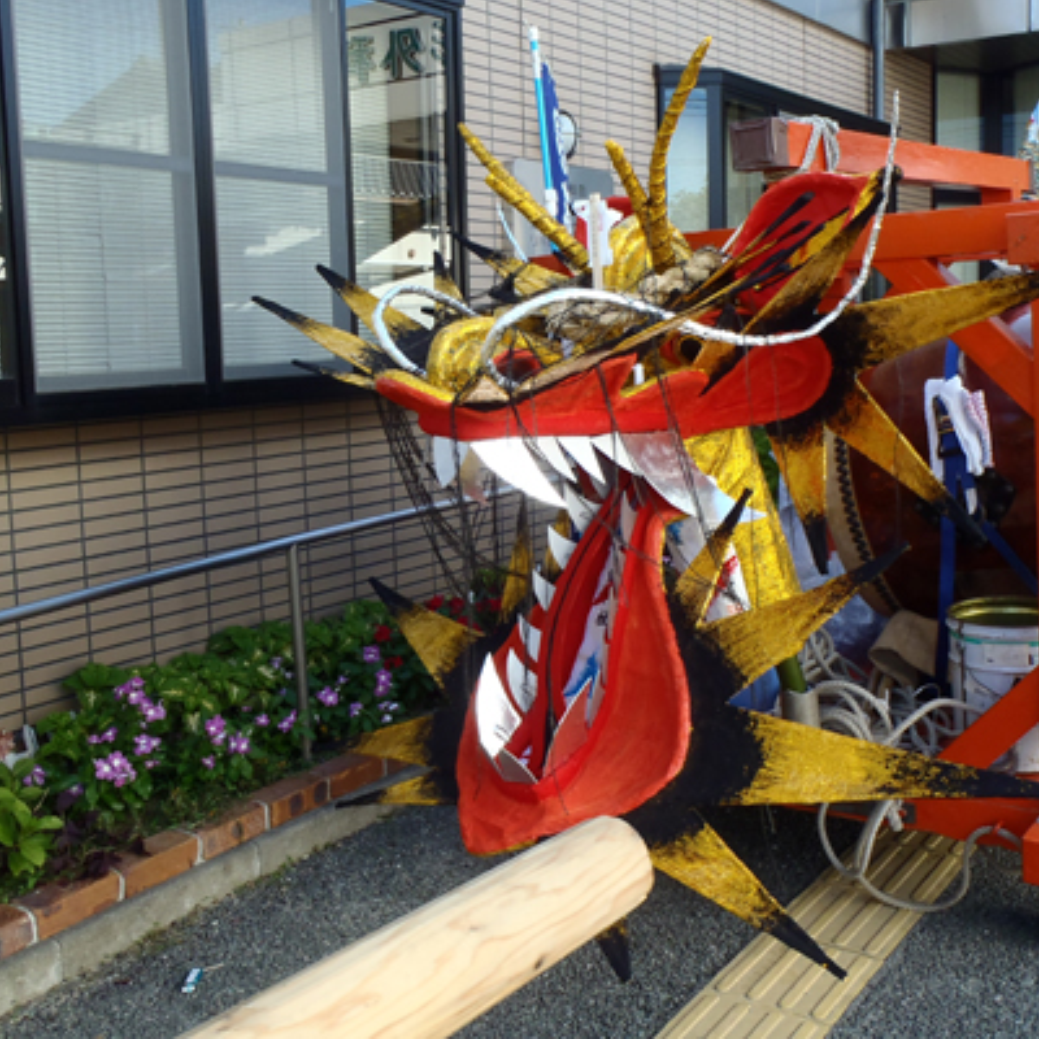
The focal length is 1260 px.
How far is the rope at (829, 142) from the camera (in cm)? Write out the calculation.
Edge pixels: (805, 116), (805, 170)
Actual size ~ 13.6 cm
Size in the image = 170 - 116 = 54 px
Depth = focal length * actual size / size in the image = 1260 * 13.6 / 54 = 317.3 cm
